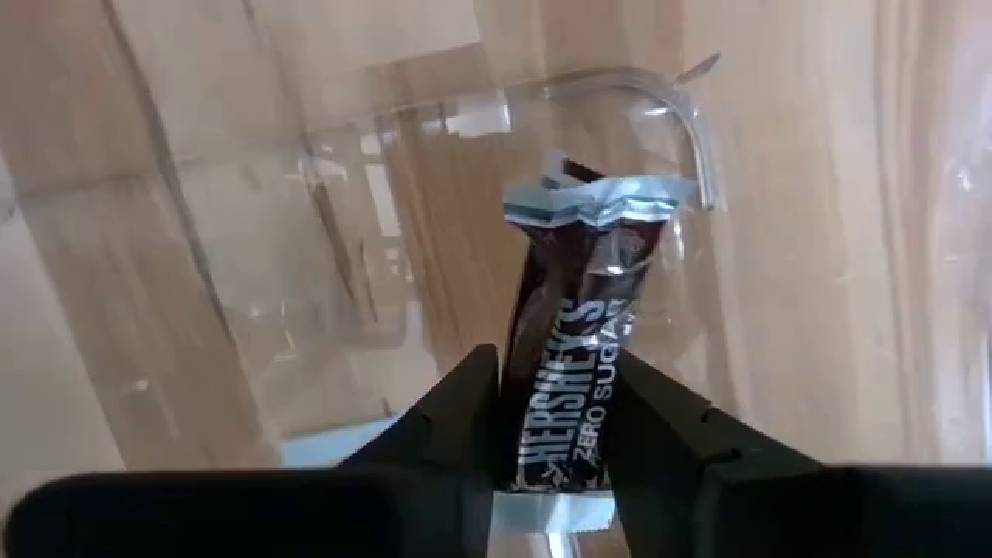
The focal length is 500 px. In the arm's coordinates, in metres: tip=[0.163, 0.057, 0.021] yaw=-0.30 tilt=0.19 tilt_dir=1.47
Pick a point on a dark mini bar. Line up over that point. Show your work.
Dark mini bar: pixel (566, 386)
Spot straight below the gripper: (554, 363)
Offset right in the image ≈ 0.000 m
Offset up in the image ≈ 0.005 m, ignoring height (the point only appears below the landing spot because of the viewpoint)
Image right, in the arm's axes = (cos(yaw), sin(yaw)) = (cos(-0.30), sin(-0.30)) = (0.955, -0.296)
Image up, in the arm's axes = (-sin(yaw), cos(yaw)) = (0.296, 0.955)
Move = offset right * image right + offset up * image up = 0.000 * (0.955, -0.296) + 0.005 * (0.296, 0.955) = (0.001, 0.005) m
Goal = tip + move = (0.163, 0.057) + (0.001, 0.005) = (0.164, 0.062) m
Length of the move = sqrt(0.001^2 + 0.005^2) = 0.005 m
Lined up already (within 0.02 m)? 0.005 < 0.02, so yes
